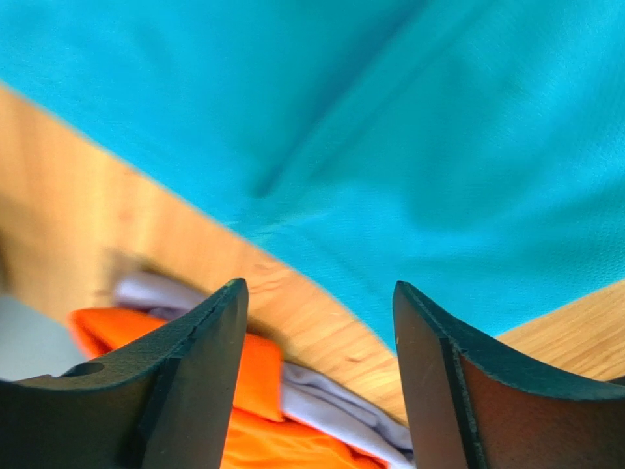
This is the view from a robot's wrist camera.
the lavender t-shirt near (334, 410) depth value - 285mm
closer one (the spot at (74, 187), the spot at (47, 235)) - The spot at (74, 187)
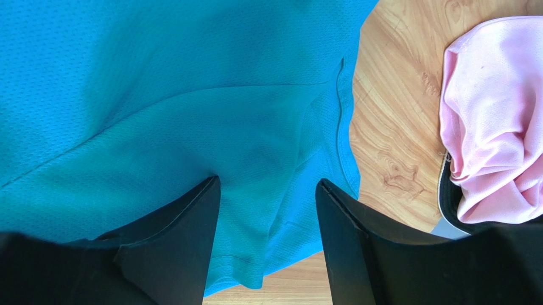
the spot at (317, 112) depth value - 167mm
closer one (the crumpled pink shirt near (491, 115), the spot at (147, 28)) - The spot at (147, 28)
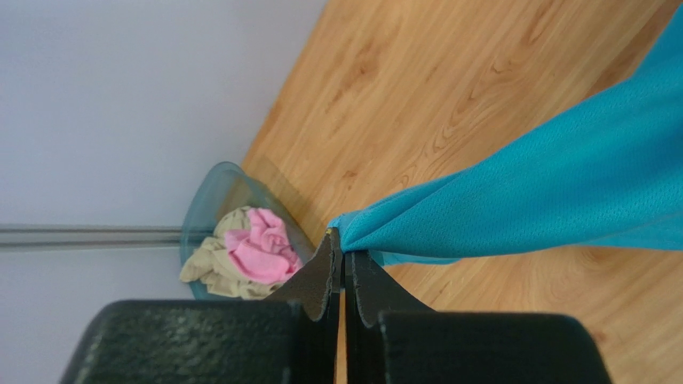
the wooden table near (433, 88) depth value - 457mm
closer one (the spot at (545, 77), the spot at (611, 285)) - The spot at (611, 285)
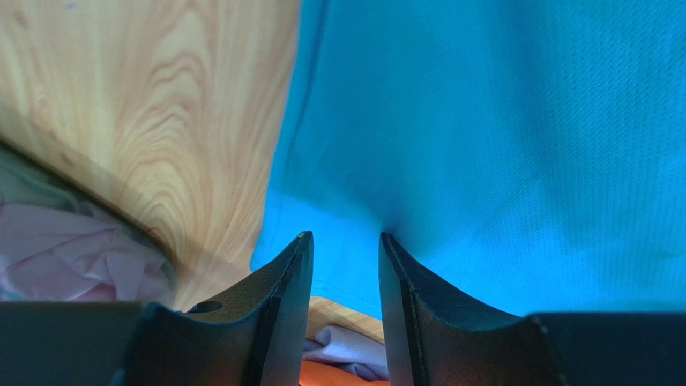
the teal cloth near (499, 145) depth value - 112mm
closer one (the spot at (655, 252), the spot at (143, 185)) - The spot at (655, 252)
